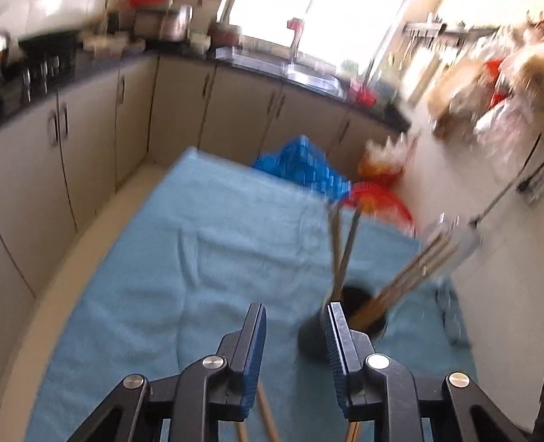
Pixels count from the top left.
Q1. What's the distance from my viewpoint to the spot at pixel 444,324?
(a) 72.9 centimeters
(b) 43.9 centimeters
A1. b

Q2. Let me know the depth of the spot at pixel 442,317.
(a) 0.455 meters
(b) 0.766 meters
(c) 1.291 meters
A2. a

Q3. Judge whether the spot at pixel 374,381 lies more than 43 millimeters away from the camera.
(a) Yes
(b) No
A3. a

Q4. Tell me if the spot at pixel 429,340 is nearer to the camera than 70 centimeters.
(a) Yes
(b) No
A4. a

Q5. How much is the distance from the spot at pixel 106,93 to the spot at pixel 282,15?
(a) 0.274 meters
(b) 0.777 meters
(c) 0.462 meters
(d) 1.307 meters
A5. d

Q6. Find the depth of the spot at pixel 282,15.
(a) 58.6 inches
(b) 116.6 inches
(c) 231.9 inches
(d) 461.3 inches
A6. a

